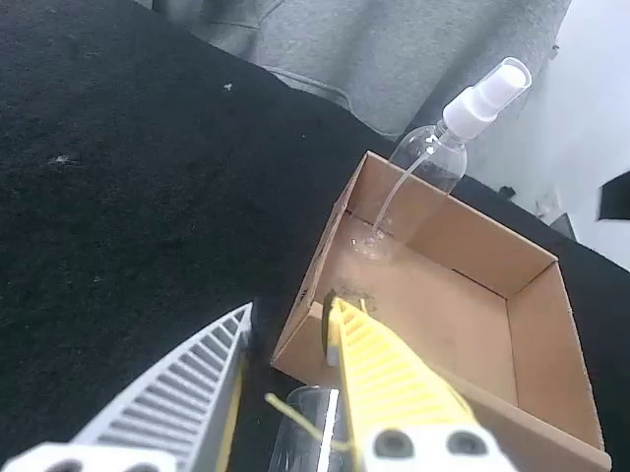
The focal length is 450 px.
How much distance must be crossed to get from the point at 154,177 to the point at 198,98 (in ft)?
0.363

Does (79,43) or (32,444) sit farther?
(79,43)

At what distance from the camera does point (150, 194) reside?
279 millimetres

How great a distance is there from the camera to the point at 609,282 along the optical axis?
419 millimetres

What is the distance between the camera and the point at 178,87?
0.371 metres

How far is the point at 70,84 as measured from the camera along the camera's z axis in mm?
319

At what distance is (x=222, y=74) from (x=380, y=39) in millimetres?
194

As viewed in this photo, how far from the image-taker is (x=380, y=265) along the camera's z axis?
305 mm

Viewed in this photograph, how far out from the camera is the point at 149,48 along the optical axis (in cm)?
39.4

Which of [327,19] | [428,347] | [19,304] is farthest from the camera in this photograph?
[327,19]

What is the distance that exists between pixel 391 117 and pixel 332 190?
0.782 feet

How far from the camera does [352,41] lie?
50.3cm

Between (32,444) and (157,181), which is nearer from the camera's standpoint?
(32,444)

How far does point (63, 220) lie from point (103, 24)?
0.762 feet

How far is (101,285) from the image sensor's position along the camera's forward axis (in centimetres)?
22.5

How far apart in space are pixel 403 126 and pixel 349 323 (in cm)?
47.6

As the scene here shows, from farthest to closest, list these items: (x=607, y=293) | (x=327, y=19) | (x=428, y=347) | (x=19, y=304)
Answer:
(x=327, y=19), (x=607, y=293), (x=428, y=347), (x=19, y=304)

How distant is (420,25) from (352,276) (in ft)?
1.089

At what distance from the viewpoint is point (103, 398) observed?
7.48 inches

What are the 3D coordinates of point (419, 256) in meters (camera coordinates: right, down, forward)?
(0.085, 0.019, 0.327)

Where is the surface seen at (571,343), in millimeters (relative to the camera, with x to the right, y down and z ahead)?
(152, 64, 255)

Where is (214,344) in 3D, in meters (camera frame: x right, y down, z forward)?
(-0.022, 0.028, 0.112)

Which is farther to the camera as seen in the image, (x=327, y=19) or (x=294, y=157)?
(x=327, y=19)
